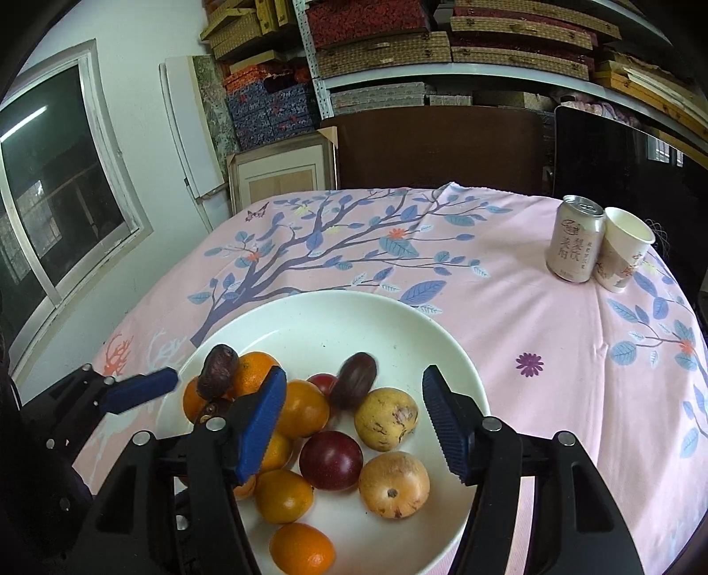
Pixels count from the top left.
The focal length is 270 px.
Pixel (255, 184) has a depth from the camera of 1207 mm.
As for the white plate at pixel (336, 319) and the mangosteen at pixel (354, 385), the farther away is the white plate.
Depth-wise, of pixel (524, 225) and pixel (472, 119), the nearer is pixel (524, 225).
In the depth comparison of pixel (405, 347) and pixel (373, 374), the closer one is pixel (373, 374).
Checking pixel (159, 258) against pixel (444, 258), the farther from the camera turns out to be pixel (159, 258).
